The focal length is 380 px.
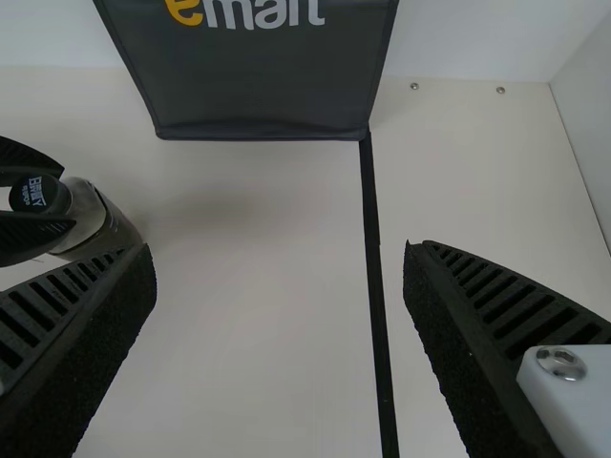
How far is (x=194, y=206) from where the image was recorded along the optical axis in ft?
1.58

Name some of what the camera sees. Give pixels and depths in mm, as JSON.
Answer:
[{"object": "coffee bottle", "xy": [91, 218], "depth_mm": 334}]

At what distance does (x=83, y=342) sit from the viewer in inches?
3.01

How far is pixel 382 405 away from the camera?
0.39 m

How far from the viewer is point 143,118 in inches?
21.29

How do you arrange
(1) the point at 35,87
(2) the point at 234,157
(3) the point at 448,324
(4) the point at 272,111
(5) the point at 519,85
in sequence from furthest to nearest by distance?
1. (5) the point at 519,85
2. (1) the point at 35,87
3. (2) the point at 234,157
4. (4) the point at 272,111
5. (3) the point at 448,324

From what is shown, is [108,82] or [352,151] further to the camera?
[108,82]

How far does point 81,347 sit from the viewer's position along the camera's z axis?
7.6 centimetres

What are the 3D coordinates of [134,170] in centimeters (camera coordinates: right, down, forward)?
(-23.2, -7.9, 50.3)

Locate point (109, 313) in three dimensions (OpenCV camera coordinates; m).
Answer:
(-0.047, 0.020, 0.088)

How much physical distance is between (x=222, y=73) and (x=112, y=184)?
21.2 centimetres

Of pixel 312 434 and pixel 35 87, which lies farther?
pixel 35 87

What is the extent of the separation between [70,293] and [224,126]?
1.488 feet

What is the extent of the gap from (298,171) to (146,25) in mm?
241

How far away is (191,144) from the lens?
525 millimetres

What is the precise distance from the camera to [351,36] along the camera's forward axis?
384 mm

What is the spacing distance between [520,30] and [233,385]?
1.970 ft

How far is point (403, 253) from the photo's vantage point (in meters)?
0.47
